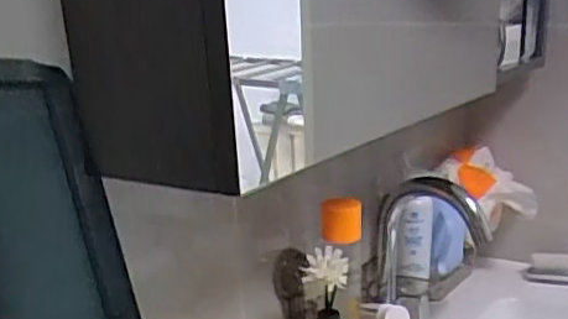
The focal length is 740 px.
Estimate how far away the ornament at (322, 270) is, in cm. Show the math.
Edges: (300, 268), (349, 268)
Actual size ≈ 4.7 cm
Size in pixels = 349 - 300 = 49 px
Depth = focal length * actual size / size in pixels = 740 * 4.7 / 49 = 71.0 cm
